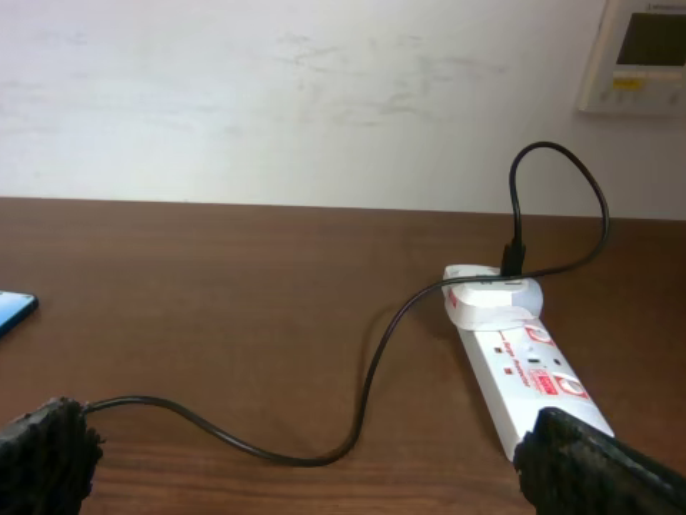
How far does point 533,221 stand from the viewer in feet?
2.08

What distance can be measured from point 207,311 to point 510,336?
25.2 centimetres

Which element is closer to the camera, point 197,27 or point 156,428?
point 156,428

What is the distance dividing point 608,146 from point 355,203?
0.33m

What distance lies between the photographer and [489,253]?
54.1 centimetres

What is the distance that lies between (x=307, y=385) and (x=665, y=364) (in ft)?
0.96

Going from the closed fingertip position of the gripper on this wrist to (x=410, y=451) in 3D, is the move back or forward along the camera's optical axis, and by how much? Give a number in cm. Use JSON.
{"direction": "forward", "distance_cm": 20.1}

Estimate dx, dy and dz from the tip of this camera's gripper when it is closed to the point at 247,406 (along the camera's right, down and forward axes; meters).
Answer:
(-0.059, 0.068, 0.221)

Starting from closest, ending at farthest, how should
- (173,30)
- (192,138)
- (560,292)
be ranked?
(560,292) → (173,30) → (192,138)

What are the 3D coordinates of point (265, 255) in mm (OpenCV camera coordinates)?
(-86, -3, 503)

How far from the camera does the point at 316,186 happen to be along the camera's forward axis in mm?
616

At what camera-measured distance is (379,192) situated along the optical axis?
2.048 ft

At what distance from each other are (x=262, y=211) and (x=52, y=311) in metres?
0.29

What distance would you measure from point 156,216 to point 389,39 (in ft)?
1.15

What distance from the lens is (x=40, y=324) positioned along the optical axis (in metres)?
0.37

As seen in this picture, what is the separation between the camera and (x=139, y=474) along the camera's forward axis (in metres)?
0.26

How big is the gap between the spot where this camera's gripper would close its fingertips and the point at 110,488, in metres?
0.22

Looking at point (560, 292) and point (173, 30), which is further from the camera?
point (173, 30)

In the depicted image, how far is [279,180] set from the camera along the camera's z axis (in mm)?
609

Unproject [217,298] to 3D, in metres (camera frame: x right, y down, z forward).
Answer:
(-0.117, 0.038, 0.425)

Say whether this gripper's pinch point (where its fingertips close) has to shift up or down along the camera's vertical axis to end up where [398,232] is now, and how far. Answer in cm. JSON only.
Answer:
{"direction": "up", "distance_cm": 6.5}

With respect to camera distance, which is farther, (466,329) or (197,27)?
(197,27)

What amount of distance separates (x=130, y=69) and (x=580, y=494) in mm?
597

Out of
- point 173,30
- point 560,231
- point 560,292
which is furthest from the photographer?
point 560,231

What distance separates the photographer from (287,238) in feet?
1.77

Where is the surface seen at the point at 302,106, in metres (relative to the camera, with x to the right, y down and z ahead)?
(-0.051, -0.184, 0.564)

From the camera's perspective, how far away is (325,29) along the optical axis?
20.62 inches
